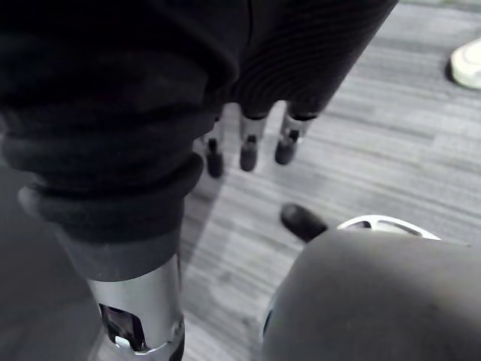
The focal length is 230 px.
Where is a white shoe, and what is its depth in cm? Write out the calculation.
Pixel: (469, 64)
Endpoints: (464, 44), (464, 86)
Size in the image = 86 - 44 = 42 px
Actual size ≈ 8.7 cm
Depth = focal length * actual size / size in the image = 230 * 8.7 / 42 = 47.6 cm
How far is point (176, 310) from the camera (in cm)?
8.8
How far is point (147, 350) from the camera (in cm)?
8.6
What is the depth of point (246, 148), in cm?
16.7
